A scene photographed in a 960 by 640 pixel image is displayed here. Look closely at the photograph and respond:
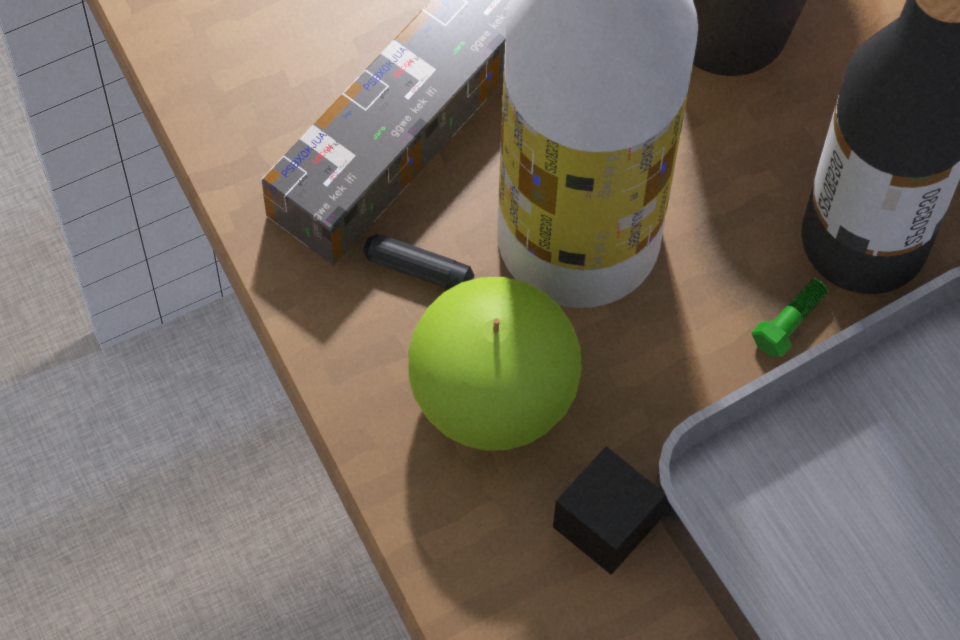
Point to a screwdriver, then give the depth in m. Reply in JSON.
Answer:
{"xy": [416, 261], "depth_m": 1.140}

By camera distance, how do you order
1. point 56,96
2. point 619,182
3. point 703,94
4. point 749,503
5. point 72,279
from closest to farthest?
point 619,182, point 749,503, point 703,94, point 56,96, point 72,279

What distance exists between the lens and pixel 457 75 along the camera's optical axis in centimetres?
115.3

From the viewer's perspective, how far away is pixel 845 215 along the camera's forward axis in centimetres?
109.6

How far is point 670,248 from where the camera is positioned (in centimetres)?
116.0

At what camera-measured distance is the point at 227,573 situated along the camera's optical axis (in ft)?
6.815

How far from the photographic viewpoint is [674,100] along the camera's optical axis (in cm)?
100.1

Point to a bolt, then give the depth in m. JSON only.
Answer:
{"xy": [788, 320], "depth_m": 1.132}

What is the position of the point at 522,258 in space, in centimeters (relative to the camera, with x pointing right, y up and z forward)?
(1.9, 2.8, 112.6)

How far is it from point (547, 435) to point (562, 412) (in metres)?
0.037

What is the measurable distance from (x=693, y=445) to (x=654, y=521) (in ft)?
0.141

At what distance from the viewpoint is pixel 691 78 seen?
1.197 m

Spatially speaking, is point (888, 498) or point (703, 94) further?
point (703, 94)

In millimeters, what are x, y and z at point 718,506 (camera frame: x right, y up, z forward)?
(105, -82, 1104)

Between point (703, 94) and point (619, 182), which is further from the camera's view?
point (703, 94)

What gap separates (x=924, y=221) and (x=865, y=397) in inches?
3.46

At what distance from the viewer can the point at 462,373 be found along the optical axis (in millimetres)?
1062

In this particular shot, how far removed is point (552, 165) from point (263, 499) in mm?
1116

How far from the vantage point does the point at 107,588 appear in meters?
2.071
